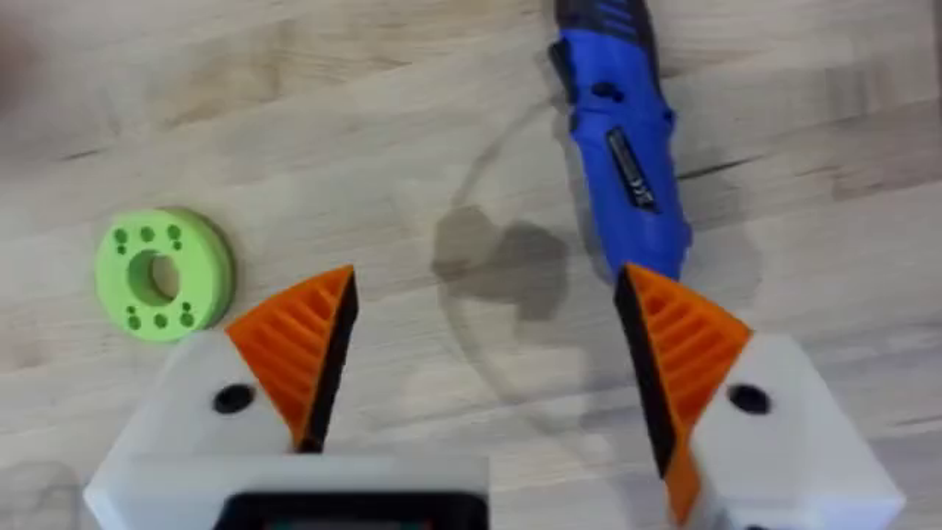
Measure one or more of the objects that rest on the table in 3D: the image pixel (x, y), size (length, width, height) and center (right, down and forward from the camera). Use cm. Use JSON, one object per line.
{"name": "green plastic ring", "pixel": [127, 292], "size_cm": [9.1, 8.4, 2.2], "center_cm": [-20.1, 0.5, 36.3]}

